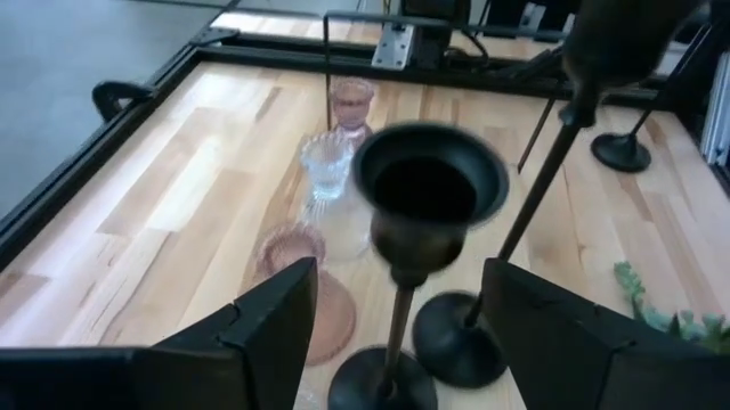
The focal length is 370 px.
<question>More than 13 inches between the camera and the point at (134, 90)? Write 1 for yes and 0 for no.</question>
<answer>1</answer>
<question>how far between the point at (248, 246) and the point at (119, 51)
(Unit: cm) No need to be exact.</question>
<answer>About 261 centimetres, straight-line.</answer>
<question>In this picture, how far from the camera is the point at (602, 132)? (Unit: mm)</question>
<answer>492 millimetres.</answer>
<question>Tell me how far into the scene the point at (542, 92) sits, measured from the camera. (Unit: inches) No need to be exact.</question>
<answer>It's about 21 inches away.</answer>
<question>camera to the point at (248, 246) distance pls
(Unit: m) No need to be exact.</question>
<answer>Its depth is about 0.36 metres.</answer>
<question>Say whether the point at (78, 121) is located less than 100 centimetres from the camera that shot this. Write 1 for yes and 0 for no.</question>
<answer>0</answer>
